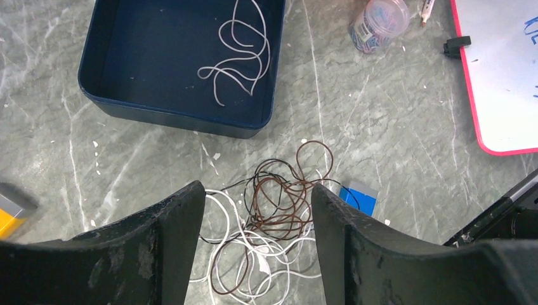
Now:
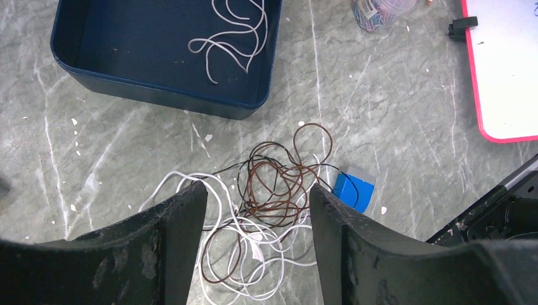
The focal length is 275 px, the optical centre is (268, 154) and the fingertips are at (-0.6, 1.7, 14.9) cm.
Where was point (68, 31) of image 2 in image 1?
[92, 64]
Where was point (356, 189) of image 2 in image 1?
[357, 203]
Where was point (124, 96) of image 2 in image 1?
[140, 120]
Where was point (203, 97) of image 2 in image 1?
[212, 119]
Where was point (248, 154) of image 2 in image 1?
[253, 170]
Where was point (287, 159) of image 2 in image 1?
[290, 174]
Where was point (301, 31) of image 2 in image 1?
[301, 55]
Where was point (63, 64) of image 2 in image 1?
[87, 94]
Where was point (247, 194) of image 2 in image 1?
[253, 209]
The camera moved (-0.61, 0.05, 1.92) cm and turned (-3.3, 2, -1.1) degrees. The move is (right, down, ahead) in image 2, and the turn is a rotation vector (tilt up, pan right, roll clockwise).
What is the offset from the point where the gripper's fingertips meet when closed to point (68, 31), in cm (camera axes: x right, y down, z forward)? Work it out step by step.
Match in image 1: (92, 64)
Lens distortion: small
Corrected for the turn = (92, 64) rotated by (3.3, -2, 1.1) degrees = (76, 40)
Shift in y = 40 - 31 = 9 px, too small to triangulate
Depth ≈ 23.5 cm
Right of the camera ≈ -17.3 cm
Down from the camera ≈ -10.6 cm
From the fingertips = (right, down, depth) - fingertips = (-17.3, -10.6, 23.5) - (-0.6, 1.7, 14.9) = (-16.7, -12.3, 8.6) cm
Between the fingers? no
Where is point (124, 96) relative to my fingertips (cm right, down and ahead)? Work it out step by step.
Match in image 1: (140, 120)
Lens distortion: small
Corrected for the turn = (140, 120) rotated by (3.3, -2, 1.1) degrees = (128, 100)
Shift in x = 128 - 124 = 4 px, too small to triangulate
Depth ≈ 27.1 cm
Right of the camera = (x - centre x) × depth / focal length = (124 - 268) × 27.1 / 275 = -14.2 cm
Down from the camera = (y - centre y) × depth / focal length = (96 - 154) × 27.1 / 275 = -5.7 cm
From the fingertips = (right, down, depth) - fingertips = (-14.2, -5.7, 27.1) - (-0.6, 1.7, 14.9) = (-13.6, -7.4, 12.2) cm
Between the fingers? no
